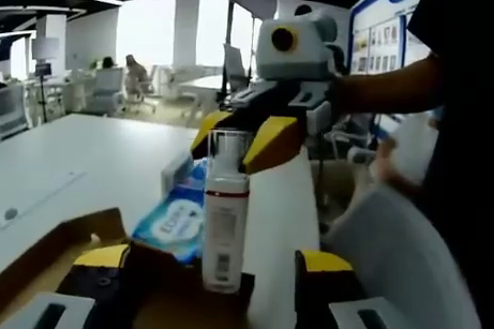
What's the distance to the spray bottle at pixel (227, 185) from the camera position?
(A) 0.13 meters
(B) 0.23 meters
A
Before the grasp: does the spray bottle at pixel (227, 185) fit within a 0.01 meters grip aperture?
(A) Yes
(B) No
B
